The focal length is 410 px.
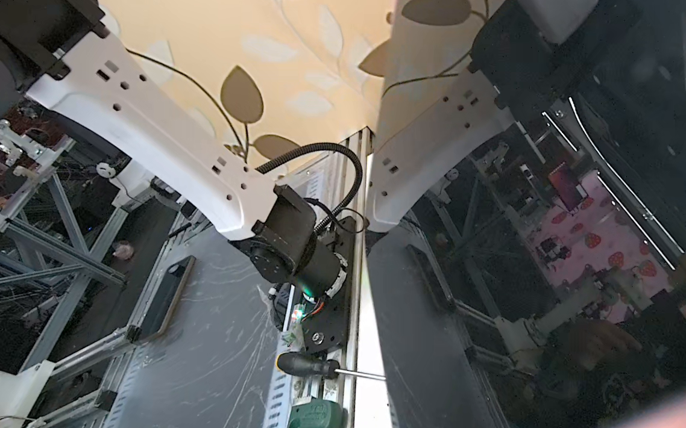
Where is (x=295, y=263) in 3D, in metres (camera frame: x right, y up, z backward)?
(-0.048, -0.054, -0.482)

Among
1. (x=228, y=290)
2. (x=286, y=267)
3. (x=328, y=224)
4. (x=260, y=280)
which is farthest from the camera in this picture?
(x=228, y=290)

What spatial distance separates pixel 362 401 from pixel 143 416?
41.9cm

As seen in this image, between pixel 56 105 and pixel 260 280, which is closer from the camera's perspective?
pixel 56 105

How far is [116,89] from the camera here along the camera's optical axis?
375 mm

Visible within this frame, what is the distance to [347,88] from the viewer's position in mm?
717

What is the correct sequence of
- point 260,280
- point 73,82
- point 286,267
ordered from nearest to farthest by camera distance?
point 73,82
point 286,267
point 260,280

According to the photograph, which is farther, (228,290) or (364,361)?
(228,290)

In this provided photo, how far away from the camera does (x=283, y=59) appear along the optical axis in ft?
2.299

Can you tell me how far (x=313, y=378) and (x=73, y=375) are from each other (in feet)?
2.241

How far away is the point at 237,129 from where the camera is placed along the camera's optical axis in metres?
0.799

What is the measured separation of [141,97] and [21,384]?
83.4cm

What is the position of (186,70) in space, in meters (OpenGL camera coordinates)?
(-0.238, 0.214, -0.734)

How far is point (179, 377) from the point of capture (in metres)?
0.671

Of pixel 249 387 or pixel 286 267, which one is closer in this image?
pixel 286 267

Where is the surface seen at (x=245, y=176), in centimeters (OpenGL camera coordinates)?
(-9.3, 3.4, -44.3)

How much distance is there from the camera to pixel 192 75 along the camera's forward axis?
2.425ft

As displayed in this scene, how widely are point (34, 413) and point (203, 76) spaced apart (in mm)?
715

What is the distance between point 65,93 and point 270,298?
0.345m

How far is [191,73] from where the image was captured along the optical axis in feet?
2.419

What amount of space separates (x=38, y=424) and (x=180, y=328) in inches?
12.99

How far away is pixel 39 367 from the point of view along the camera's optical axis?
38.25 inches

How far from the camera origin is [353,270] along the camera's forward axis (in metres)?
0.546
